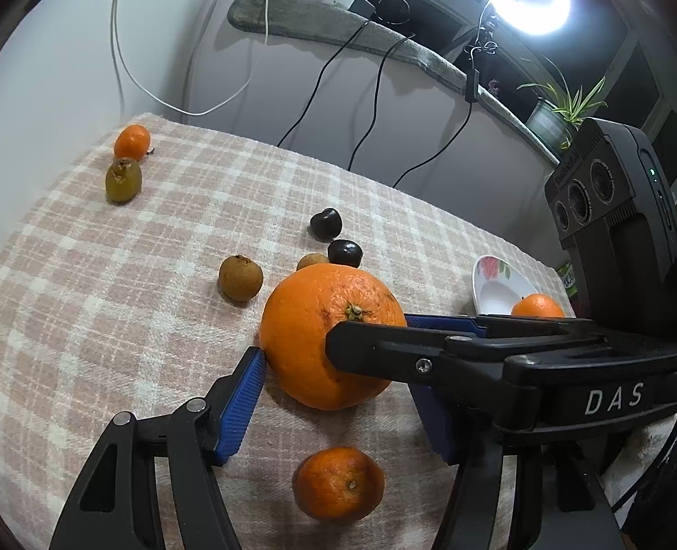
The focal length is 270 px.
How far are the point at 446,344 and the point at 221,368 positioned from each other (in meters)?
0.109

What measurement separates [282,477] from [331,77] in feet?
1.631

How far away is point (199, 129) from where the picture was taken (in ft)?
0.807

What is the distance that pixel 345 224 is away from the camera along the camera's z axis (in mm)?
244

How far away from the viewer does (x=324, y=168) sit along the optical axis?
11.38 inches

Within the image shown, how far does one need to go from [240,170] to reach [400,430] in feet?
0.815

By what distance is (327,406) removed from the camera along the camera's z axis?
11.0cm

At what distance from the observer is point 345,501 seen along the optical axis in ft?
0.272

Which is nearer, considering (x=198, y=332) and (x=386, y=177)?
(x=198, y=332)

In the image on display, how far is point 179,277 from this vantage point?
0.145 m

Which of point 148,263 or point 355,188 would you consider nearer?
point 148,263

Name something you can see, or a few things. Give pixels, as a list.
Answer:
- table [99,340]

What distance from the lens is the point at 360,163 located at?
0.500 m

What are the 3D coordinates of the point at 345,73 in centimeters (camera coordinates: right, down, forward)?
(1.2, -33.1, 35.7)

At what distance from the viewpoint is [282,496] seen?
9.7 cm

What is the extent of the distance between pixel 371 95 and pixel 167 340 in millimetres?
458

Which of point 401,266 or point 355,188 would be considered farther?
point 355,188

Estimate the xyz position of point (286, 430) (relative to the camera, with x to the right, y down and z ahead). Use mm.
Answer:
(-26, 78, 120)
